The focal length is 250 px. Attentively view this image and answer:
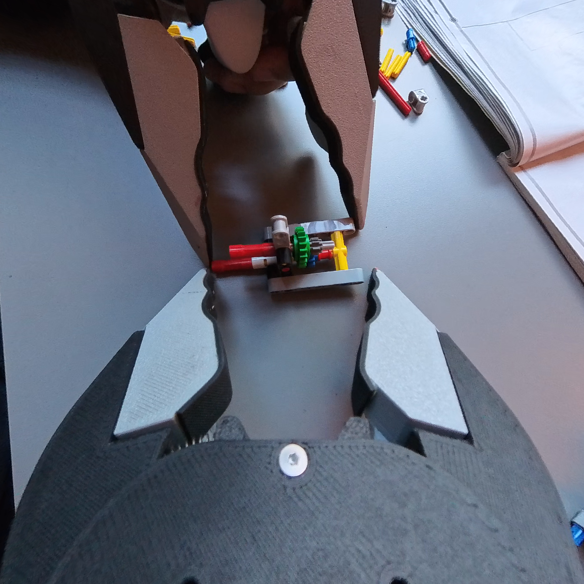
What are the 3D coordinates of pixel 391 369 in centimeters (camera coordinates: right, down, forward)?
(3.0, 2.3, 7.4)

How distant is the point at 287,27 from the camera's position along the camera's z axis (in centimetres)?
11.4

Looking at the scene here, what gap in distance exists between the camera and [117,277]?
0.149 m

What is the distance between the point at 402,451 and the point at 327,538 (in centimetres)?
2.2

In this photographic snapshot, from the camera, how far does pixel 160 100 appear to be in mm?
98

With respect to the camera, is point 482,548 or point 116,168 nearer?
point 482,548

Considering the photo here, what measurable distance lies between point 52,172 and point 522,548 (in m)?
0.264

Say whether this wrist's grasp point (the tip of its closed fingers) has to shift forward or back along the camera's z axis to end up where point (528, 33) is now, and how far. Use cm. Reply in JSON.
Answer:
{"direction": "forward", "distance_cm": 2.7}

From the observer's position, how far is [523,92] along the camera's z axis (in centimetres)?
16.1

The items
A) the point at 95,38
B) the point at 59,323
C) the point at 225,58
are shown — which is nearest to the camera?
the point at 95,38

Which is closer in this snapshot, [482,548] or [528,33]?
[482,548]

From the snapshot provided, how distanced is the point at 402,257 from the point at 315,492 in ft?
0.459

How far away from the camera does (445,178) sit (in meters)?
0.167

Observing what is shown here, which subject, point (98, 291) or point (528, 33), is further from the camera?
point (528, 33)

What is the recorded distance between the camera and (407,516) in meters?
0.043

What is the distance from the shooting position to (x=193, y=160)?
4.32 inches

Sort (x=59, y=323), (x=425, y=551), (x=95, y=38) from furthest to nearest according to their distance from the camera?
1. (x=59, y=323)
2. (x=95, y=38)
3. (x=425, y=551)

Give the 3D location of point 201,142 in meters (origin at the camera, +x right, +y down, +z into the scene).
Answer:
(-0.041, -0.068, 0.111)

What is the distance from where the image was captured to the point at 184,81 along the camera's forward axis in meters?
0.096

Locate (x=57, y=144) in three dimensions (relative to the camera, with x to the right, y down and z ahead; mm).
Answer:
(-161, -101, 167)

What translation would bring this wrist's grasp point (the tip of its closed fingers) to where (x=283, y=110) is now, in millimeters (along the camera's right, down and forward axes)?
(-5, -117, 24)

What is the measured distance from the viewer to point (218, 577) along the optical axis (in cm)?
3.7

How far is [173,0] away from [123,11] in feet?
0.064

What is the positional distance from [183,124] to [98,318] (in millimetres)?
117

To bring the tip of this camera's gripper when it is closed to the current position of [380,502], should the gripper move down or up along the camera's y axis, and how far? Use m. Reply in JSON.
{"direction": "down", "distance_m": 0.052}

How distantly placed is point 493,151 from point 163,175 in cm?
21.3

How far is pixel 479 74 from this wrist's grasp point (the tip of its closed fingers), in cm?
18.5
